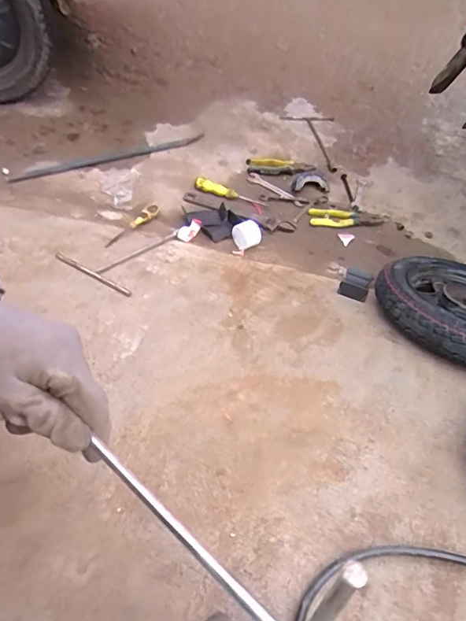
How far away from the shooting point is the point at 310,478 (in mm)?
608

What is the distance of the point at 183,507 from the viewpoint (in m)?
0.55

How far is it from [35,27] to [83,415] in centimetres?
118.9

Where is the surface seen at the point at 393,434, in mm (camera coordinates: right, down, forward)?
(241, 186, 680)

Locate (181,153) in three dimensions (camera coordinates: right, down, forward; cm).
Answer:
(-14.2, -43.4, 125.8)

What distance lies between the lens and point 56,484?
0.55 metres

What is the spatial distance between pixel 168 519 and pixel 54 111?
51.87 inches

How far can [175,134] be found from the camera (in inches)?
50.96

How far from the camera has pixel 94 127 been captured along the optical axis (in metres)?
1.28

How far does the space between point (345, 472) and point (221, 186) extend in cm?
78.5

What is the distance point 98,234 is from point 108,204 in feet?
0.49

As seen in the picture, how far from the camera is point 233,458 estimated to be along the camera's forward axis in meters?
0.62

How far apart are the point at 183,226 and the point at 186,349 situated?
406 mm

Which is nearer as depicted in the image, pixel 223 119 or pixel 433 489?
pixel 433 489

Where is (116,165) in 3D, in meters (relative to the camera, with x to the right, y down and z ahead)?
(-0.306, -0.379, 1.193)

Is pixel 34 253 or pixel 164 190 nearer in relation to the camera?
pixel 34 253

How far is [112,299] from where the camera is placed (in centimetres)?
82.2

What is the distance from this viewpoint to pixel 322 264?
1052mm

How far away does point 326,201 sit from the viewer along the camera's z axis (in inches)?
46.65

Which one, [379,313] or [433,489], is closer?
[433,489]

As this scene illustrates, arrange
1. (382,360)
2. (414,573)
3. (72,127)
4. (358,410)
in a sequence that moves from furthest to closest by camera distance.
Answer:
(72,127)
(382,360)
(358,410)
(414,573)

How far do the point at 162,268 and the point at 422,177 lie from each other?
2.714 feet

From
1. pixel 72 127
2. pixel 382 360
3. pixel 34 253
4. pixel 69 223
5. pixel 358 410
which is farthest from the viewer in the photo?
pixel 72 127
